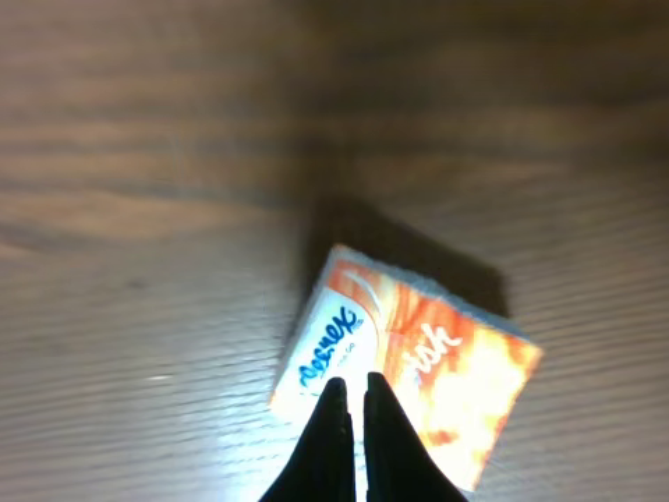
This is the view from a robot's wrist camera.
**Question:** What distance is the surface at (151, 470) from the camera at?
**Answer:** approx. 0.171 m

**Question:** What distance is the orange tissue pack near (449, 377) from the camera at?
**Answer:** approx. 0.132 m

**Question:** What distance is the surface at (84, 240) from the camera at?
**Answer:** approx. 0.166 m

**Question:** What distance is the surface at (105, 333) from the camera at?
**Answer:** approx. 0.168 m

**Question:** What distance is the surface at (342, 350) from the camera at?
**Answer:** approx. 0.134 m

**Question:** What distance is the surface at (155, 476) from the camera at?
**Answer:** approx. 0.171 m

